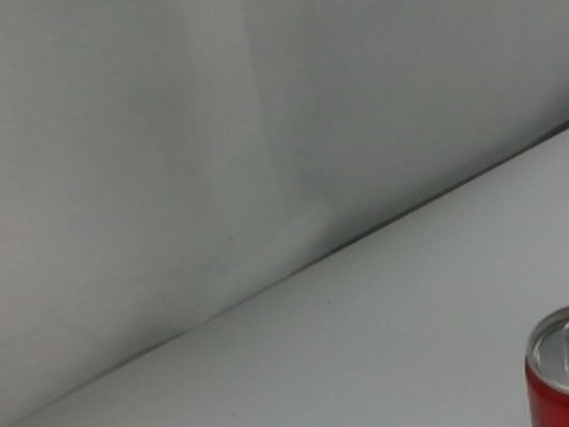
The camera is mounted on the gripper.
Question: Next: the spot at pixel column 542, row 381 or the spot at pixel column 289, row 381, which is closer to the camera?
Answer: It looks like the spot at pixel column 542, row 381 is nearer.

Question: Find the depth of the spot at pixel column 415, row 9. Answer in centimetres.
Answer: I'd estimate 59.9 centimeters.

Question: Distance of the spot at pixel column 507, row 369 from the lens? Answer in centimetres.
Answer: 50.9 centimeters from the camera.

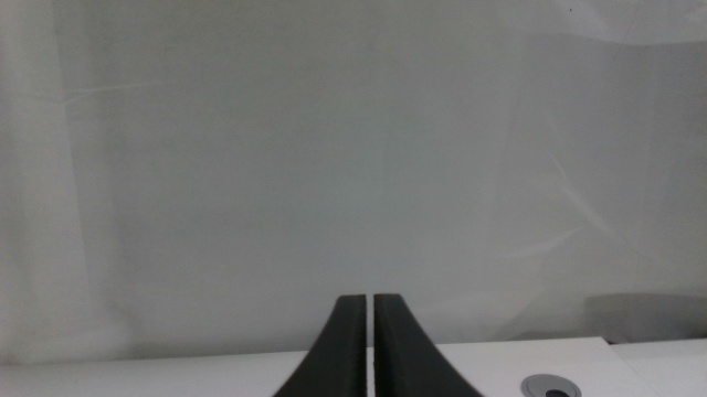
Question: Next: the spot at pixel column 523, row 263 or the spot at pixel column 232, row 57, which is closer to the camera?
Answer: It looks like the spot at pixel column 232, row 57 is nearer.

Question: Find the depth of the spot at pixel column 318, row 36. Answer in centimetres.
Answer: I'd estimate 52.9 centimeters.

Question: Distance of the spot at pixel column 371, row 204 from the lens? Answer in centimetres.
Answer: 58.3 centimeters from the camera.

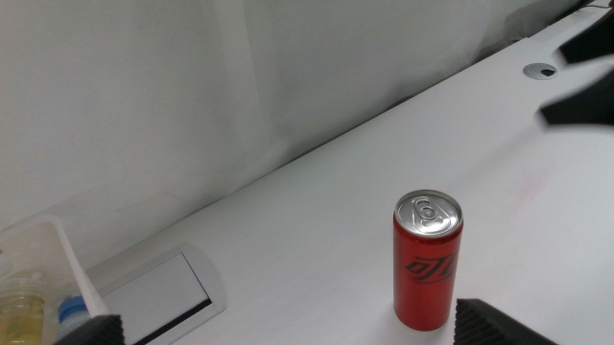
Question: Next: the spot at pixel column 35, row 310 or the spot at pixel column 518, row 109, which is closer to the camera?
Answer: It looks like the spot at pixel column 35, row 310 is nearer.

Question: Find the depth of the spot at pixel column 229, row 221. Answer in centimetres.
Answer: I'd estimate 55.4 centimeters.

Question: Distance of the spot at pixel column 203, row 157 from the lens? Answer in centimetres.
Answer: 55.2 centimeters from the camera.

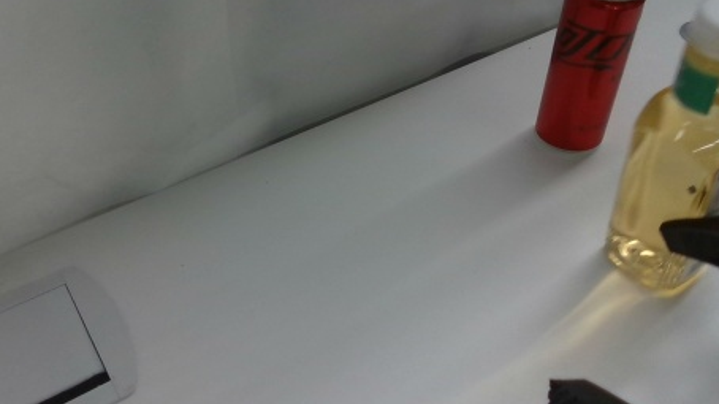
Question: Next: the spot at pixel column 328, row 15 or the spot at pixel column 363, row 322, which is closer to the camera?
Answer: It looks like the spot at pixel column 363, row 322 is nearer.

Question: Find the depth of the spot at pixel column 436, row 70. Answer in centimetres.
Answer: I'd estimate 70.5 centimeters.

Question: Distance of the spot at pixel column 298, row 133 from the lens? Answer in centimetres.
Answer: 62.7 centimeters from the camera.

